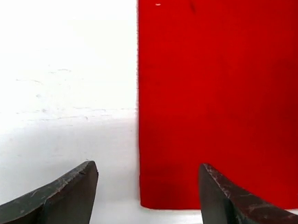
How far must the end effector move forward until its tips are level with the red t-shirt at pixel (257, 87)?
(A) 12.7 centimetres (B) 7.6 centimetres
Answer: B
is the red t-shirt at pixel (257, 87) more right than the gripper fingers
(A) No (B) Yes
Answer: B
